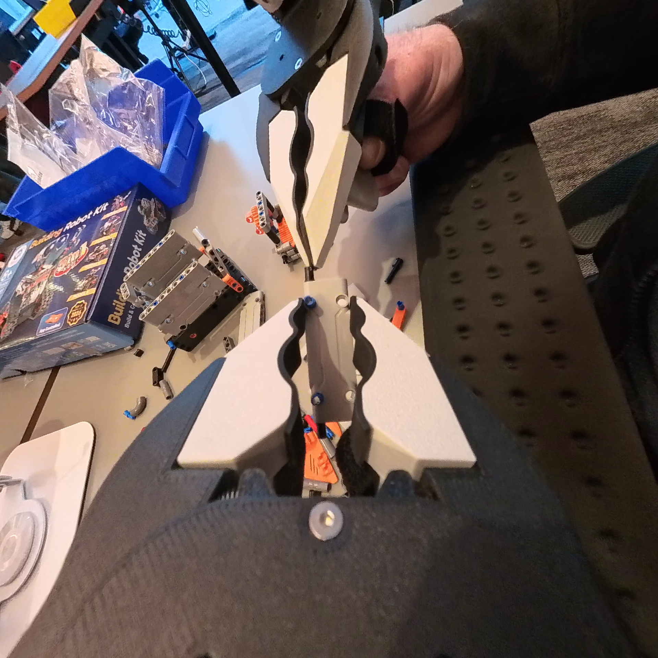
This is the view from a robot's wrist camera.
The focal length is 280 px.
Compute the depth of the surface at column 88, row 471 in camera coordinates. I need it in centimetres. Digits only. 29.8
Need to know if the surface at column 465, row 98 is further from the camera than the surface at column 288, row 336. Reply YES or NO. YES
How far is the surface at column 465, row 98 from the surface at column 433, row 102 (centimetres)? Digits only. 3.5
